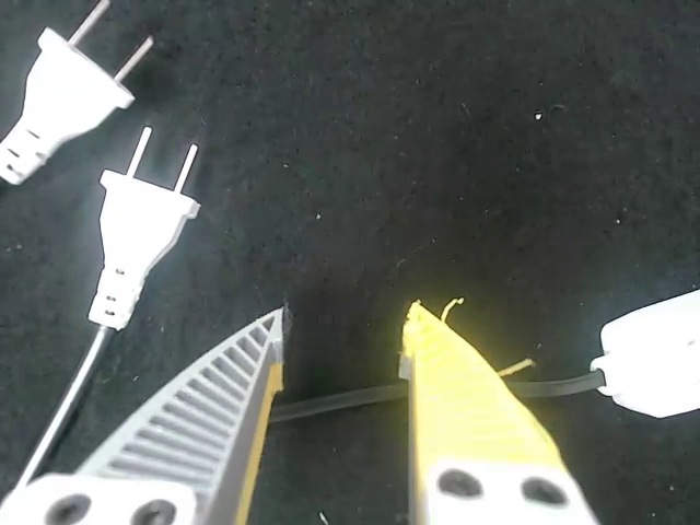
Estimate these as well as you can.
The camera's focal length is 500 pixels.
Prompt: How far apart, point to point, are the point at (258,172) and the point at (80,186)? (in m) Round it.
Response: 0.05 m

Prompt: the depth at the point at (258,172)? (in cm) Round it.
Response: 15 cm

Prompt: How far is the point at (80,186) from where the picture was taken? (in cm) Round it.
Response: 14 cm

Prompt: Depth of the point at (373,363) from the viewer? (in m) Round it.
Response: 0.15 m

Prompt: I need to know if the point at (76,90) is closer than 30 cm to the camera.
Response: yes

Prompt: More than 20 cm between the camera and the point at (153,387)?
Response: no

